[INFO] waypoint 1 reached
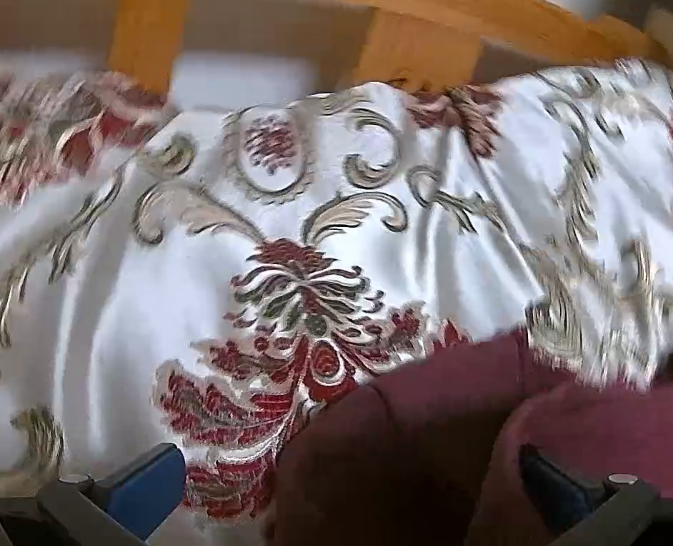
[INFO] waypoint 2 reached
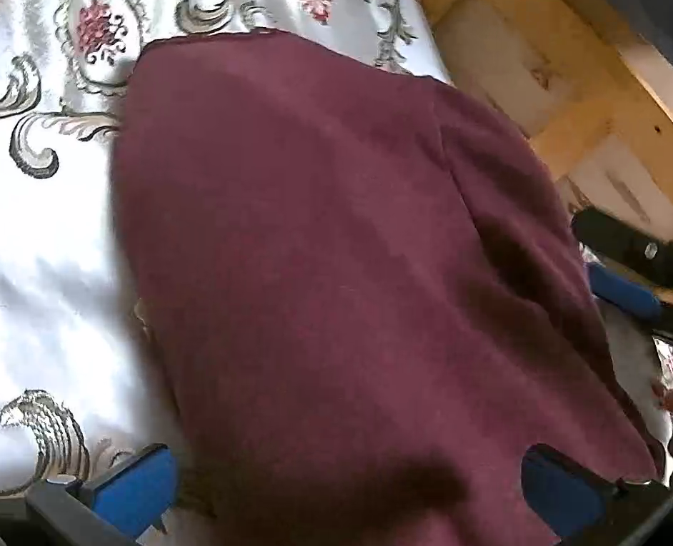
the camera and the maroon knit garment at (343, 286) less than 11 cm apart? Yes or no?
no
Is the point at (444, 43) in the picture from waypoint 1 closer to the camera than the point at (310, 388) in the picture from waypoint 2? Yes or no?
no
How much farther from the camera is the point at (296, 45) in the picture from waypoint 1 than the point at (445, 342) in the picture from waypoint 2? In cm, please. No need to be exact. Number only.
19
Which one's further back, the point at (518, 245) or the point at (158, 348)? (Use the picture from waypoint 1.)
point at (518, 245)
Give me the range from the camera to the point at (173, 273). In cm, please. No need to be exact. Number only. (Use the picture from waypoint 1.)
25
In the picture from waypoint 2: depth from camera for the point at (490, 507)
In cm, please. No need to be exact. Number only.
16
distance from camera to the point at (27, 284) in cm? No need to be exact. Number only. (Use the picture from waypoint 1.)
21
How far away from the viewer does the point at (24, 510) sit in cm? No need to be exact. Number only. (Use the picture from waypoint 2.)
8
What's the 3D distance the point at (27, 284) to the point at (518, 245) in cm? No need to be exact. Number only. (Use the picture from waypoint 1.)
27
